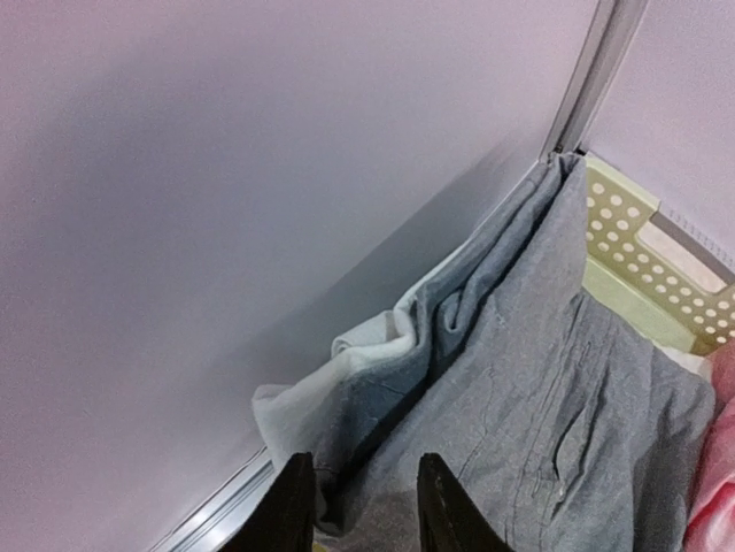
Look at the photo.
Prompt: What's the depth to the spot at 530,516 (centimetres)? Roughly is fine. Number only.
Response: 15

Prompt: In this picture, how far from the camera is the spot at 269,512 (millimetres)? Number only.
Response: 65

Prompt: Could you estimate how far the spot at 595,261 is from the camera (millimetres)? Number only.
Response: 273

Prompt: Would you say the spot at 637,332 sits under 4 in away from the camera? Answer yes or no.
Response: No

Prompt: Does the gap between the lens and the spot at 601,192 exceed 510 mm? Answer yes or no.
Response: No

